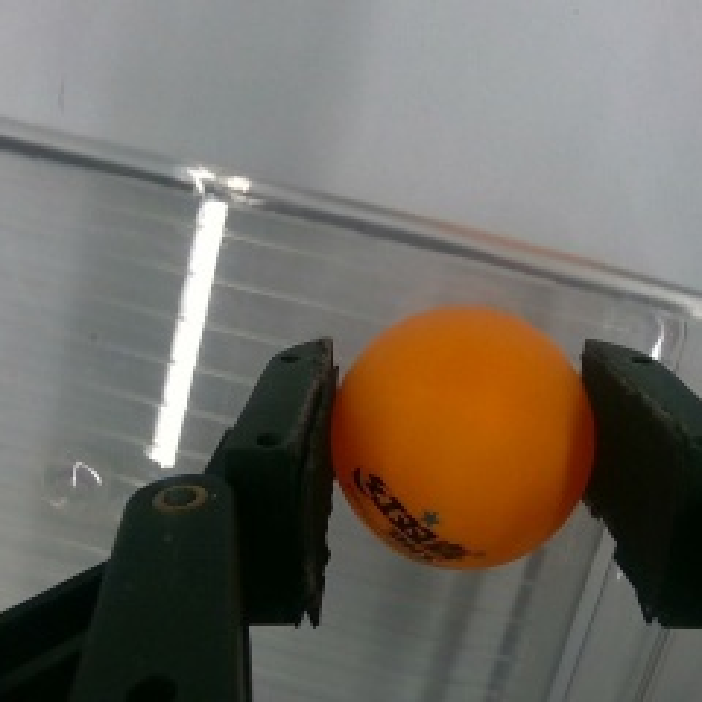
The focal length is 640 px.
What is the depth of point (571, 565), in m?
0.155
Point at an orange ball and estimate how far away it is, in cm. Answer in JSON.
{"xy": [460, 422], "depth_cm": 7.6}
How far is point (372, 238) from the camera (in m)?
0.141
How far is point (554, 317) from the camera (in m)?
0.142
